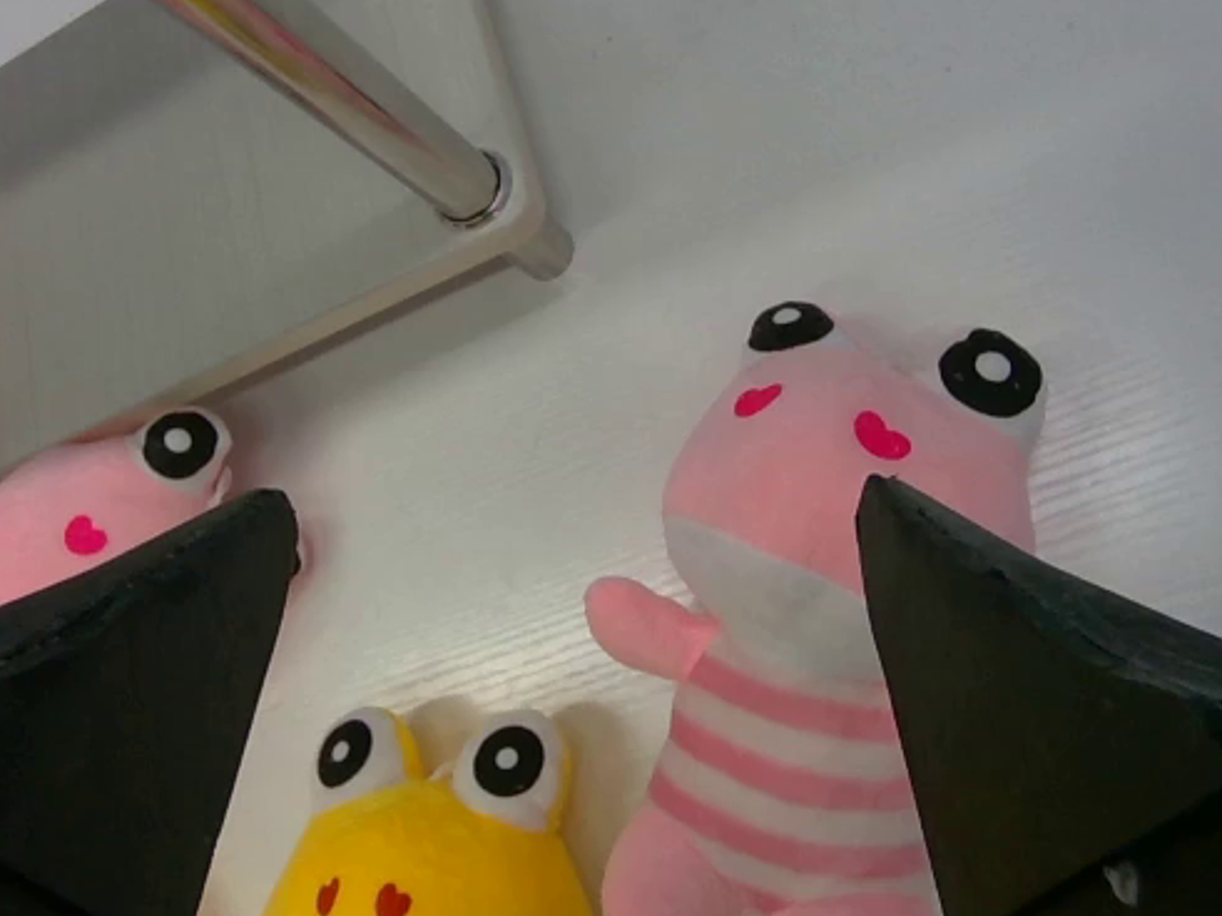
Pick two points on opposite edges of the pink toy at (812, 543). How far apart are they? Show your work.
Physical size ≈ 17.3 cm
Endpoints: (757, 914), (845, 328)
Size in the image = sqrt((845 - 757)^2 + (914 - 328)^2) = 593 px
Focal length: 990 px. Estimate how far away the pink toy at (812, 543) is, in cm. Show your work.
Distance from the camera = focal length * physical size / size in the image = 990 * 17.3 / 593 = 28.9 cm
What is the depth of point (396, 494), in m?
0.405
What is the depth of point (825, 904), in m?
0.260
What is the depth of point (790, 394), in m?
0.281
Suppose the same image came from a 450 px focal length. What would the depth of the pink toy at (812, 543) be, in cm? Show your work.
Distance from the camera = focal length * physical size / size in the image = 450 * 17.3 / 593 = 13.1 cm
